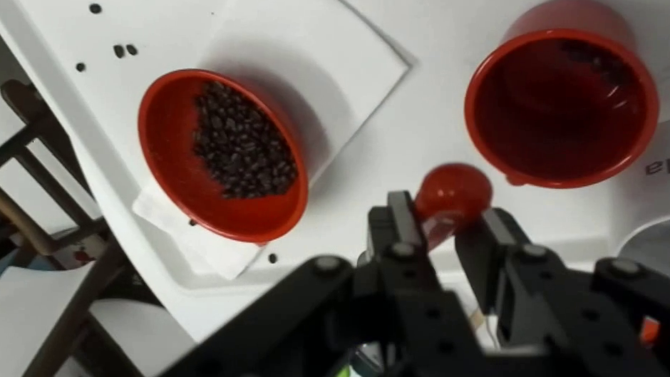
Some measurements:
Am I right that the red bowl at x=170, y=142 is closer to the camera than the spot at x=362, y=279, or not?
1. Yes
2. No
2
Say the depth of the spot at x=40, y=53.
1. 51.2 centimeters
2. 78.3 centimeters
1
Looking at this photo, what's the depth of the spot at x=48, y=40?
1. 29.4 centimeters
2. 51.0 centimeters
2
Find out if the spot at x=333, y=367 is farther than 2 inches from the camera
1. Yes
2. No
1
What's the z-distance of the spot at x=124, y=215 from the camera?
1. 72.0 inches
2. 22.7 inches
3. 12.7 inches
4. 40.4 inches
2
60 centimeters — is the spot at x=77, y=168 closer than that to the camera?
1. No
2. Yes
1
